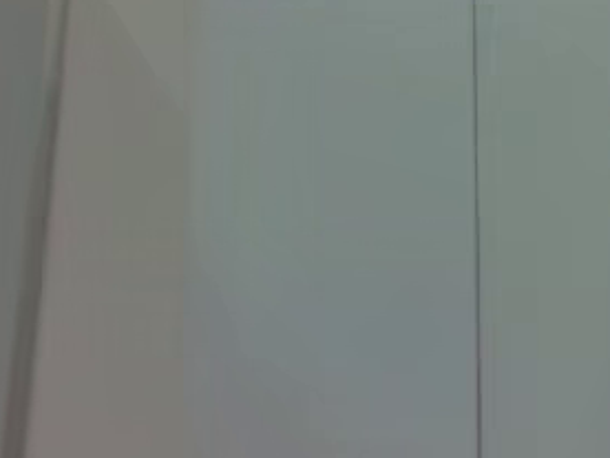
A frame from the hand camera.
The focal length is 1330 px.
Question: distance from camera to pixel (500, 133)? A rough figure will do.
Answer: 27 inches

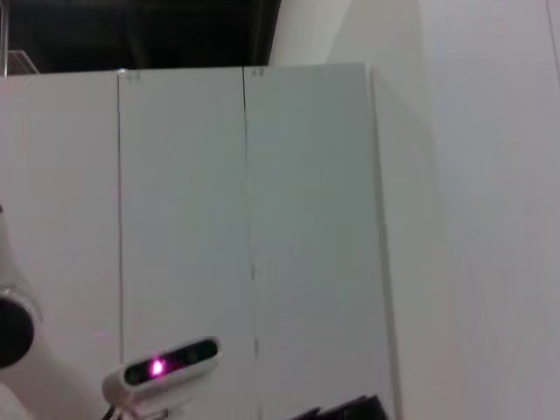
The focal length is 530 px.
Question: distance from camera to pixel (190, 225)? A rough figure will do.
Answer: 52 inches

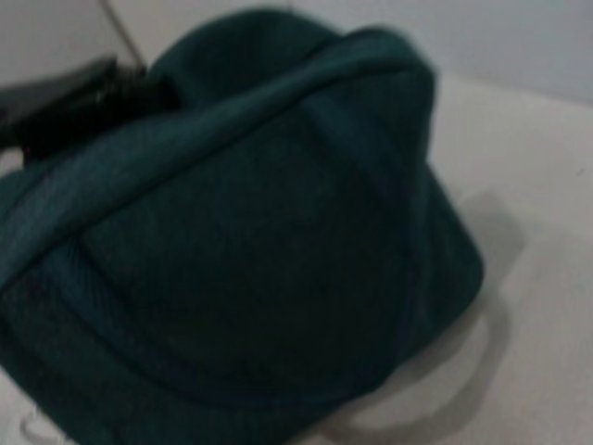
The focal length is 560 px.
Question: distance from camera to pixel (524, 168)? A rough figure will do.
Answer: 18 inches

